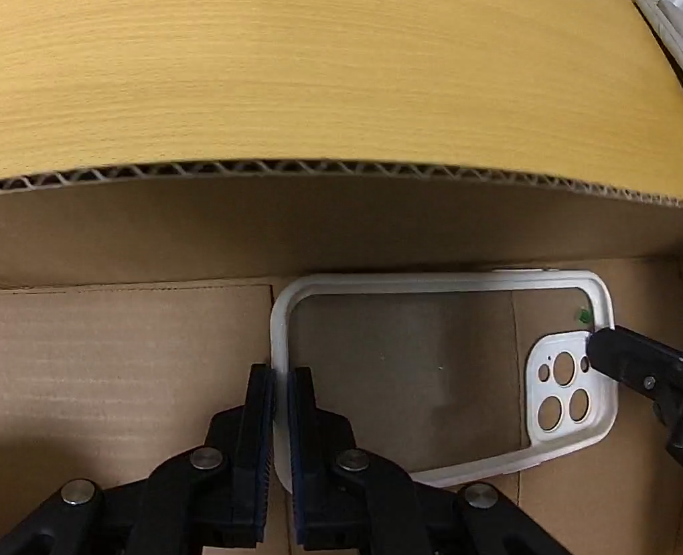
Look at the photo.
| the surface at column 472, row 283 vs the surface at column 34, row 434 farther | The surface at column 472, row 283 |
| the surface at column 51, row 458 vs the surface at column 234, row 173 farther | The surface at column 51, row 458 |
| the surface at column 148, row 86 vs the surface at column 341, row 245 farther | The surface at column 148, row 86 |
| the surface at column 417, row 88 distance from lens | 18.3 cm |
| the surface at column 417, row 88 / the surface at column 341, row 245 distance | 12.0 cm |
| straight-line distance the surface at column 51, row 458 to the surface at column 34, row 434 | 1.0 cm |
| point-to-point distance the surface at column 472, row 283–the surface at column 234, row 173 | 10.9 cm |
